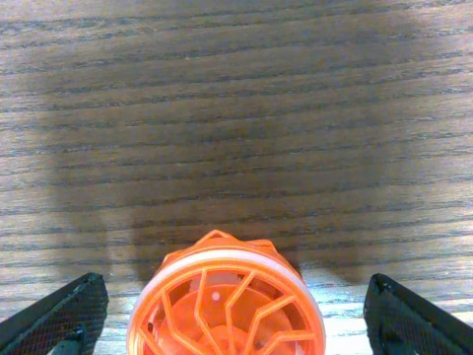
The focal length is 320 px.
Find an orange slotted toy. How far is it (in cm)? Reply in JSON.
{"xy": [226, 304], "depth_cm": 7.8}
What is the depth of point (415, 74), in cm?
9.6
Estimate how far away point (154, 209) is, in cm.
10.2
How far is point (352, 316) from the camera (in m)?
0.107
